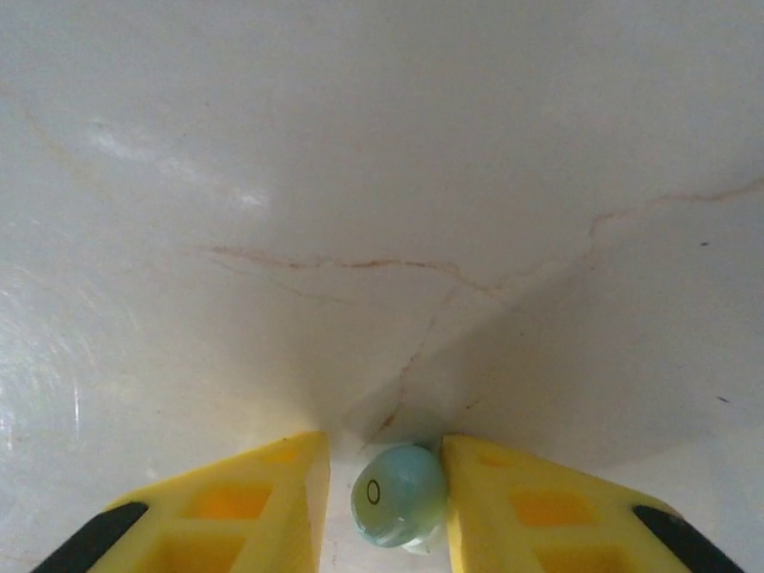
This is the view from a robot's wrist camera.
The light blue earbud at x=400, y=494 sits 8 centimeters from the camera.
